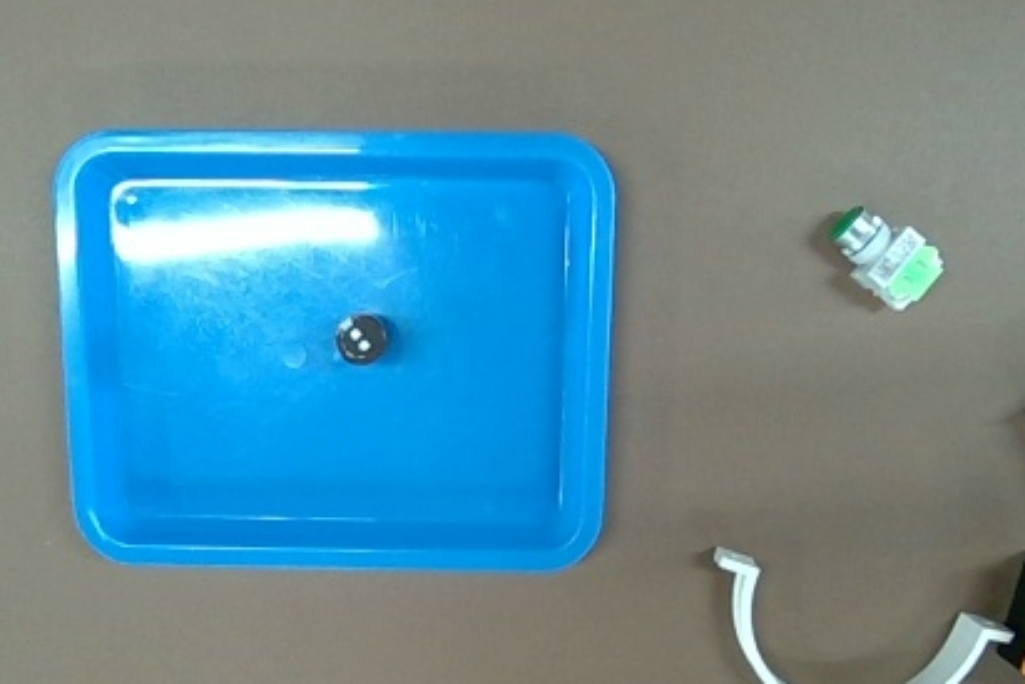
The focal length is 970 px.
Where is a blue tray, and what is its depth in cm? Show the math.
Position in the image: (235, 441)
Opposite edges: (64, 346), (608, 353)
Span in the image = sqrt((608 - 64)^2 + (353 - 346)^2) = 544 px
Physical span ≈ 33.1 cm
Distance = focal length * physical span / span in the image = 970 * 33.1 / 544 = 59.0 cm
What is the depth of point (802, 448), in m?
0.621
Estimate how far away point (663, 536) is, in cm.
63.3
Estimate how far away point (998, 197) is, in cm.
58.9
